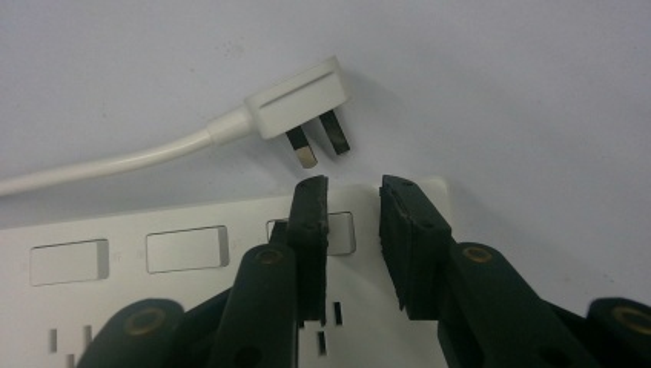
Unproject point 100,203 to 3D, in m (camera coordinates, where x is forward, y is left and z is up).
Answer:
(0.147, 0.099, -0.008)

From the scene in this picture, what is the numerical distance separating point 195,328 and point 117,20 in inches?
6.36

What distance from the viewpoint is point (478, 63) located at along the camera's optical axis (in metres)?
0.139

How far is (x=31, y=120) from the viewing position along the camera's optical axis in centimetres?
15.6

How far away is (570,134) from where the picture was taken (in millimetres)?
132

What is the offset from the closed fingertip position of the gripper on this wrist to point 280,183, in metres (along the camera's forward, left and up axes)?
(0.028, 0.028, 0.009)

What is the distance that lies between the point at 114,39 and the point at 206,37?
46mm

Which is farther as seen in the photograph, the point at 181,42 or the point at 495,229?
the point at 181,42

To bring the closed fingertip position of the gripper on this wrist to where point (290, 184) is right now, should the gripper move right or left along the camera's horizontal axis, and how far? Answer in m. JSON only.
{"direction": "left", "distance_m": 0.023}

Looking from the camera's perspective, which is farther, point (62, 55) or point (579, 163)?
point (62, 55)

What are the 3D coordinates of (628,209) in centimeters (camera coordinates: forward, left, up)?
(12.6, -11.6, -0.9)

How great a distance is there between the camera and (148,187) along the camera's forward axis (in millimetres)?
146

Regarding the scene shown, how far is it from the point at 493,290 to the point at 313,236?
3.6cm

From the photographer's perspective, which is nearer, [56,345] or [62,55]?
[56,345]

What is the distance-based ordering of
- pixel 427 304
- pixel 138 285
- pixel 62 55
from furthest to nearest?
pixel 62 55 → pixel 138 285 → pixel 427 304

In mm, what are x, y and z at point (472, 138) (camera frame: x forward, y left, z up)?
(135, -60, 19)

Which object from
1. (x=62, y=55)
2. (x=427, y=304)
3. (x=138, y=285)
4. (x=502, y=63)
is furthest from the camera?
(x=62, y=55)

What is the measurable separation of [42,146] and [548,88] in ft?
0.737

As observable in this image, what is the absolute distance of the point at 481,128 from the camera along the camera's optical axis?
13.6 centimetres

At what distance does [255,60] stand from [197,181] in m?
0.060

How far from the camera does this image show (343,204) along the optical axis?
4.19 inches

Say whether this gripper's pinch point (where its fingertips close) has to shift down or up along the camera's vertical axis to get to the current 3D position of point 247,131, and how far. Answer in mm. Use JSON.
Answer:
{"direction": "up", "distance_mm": 28}

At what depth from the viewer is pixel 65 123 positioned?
15.4 centimetres

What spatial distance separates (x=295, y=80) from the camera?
10.7 centimetres

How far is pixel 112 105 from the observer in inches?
6.02

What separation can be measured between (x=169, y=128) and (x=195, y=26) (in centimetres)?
4.9

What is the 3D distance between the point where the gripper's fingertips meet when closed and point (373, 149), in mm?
37
